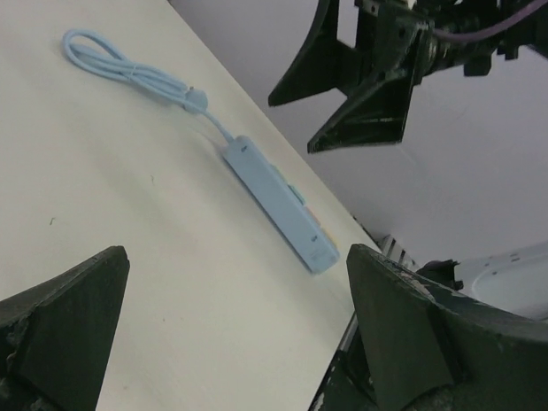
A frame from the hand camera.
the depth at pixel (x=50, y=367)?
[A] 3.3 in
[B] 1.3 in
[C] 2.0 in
[A]
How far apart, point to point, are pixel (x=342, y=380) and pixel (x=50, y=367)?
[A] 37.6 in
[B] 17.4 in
[B]
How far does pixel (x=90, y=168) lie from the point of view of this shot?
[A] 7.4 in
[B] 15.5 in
[B]
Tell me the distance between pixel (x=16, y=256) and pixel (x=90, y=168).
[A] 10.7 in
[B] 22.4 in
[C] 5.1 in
[C]
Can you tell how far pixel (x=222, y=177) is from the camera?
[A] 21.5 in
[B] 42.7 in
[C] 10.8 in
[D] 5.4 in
[A]
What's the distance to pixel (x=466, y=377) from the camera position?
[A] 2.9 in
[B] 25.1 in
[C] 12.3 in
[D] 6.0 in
[A]
